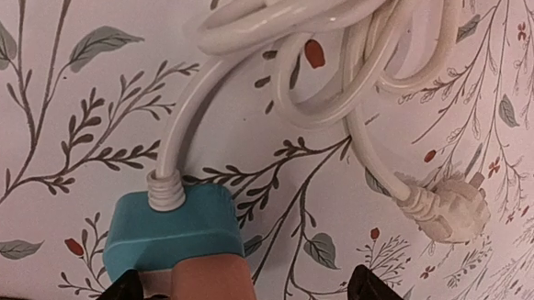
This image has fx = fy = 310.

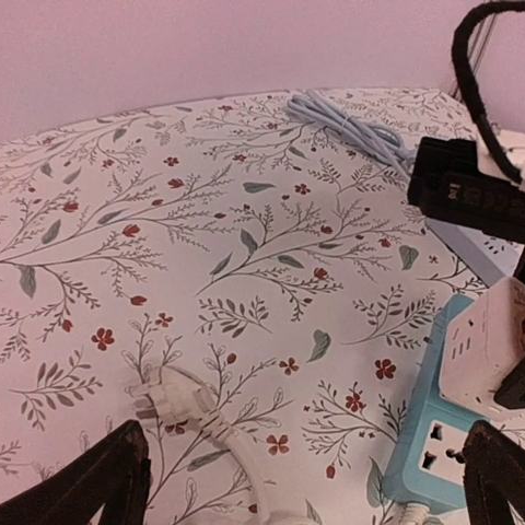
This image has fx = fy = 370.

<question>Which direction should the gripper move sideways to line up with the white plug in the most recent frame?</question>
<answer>Left</answer>
